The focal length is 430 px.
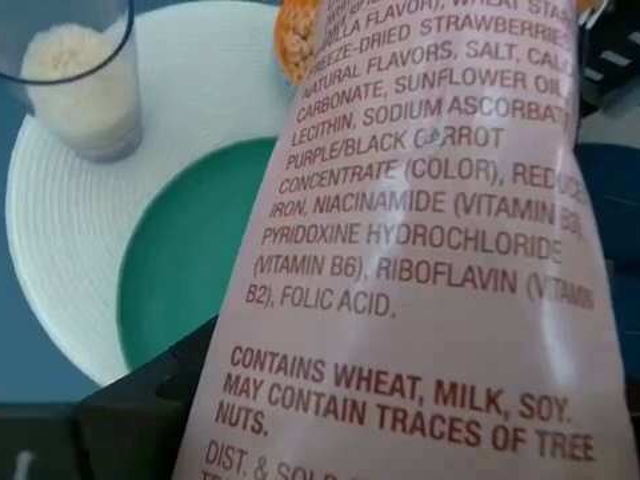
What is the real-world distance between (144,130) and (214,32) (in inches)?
4.23

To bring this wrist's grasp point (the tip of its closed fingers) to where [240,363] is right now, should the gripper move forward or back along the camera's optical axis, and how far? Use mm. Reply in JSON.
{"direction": "back", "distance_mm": 54}

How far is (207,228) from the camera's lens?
1.094 feet

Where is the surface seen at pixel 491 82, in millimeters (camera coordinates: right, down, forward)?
(23, -21, 58)

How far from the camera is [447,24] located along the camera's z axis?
6.3 centimetres

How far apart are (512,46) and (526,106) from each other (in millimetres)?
10

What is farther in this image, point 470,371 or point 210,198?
point 210,198

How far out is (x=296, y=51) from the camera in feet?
1.069

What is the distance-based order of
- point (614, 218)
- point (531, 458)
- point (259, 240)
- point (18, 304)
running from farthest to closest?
point (614, 218) > point (18, 304) > point (259, 240) > point (531, 458)

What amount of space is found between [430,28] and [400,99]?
13 mm

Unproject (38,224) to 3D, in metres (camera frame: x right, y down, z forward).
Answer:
(-0.208, -0.011, 0.310)

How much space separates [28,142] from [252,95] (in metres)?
0.177

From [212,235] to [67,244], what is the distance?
10.6 centimetres

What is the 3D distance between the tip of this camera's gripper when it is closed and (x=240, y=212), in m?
0.248

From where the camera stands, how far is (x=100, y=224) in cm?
32.2

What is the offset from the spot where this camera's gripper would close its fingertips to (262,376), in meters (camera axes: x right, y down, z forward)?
(-0.014, -0.003, -0.057)

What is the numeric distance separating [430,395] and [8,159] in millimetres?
369

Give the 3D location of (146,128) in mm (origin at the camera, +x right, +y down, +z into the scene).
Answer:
(-140, -90, 344)

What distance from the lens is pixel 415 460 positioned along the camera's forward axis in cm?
4.3

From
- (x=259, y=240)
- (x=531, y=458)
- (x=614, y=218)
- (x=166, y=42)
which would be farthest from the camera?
(x=614, y=218)

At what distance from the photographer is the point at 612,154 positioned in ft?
2.070

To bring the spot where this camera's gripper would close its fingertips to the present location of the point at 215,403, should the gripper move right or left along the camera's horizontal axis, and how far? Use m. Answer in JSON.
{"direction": "left", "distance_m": 0.021}

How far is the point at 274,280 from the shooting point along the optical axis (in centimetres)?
6.0

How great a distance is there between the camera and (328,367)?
0.049 meters

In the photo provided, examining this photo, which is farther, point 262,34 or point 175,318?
point 262,34

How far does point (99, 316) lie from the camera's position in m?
0.312
